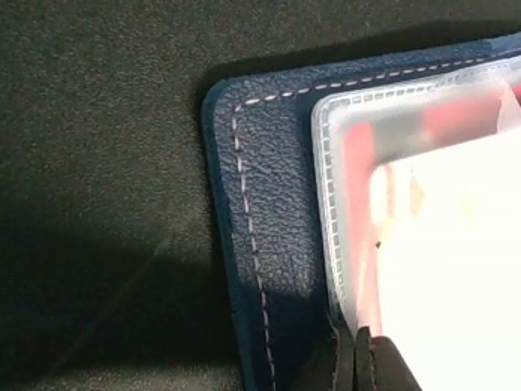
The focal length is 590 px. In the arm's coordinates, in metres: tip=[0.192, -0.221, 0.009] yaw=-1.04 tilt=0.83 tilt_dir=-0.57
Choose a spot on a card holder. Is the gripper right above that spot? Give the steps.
Card holder: pixel (255, 117)
Going straight down, the gripper lands at: (326, 354)
Error right in the picture ≈ -0.017 m
Error up in the picture ≈ 0.040 m
Picture right, in the arm's axes = (cos(yaw), sin(yaw)) = (cos(-1.04), sin(-1.04)) = (0.506, -0.862)
Picture up, in the arm's axes = (-sin(yaw), cos(yaw)) = (0.862, 0.506)
Move = error right × picture right + error up × picture up = -0.017 × (0.506, -0.862) + 0.040 × (0.862, 0.506) = (0.026, 0.035) m
Goal = tip + move = (0.192, -0.221) + (0.026, 0.035) = (0.218, -0.186) m
Distance to move = √(0.026² + 0.035²) = 0.044 m
Lined up (within 0.02 m)? 0.044 ≥ 0.02, so no
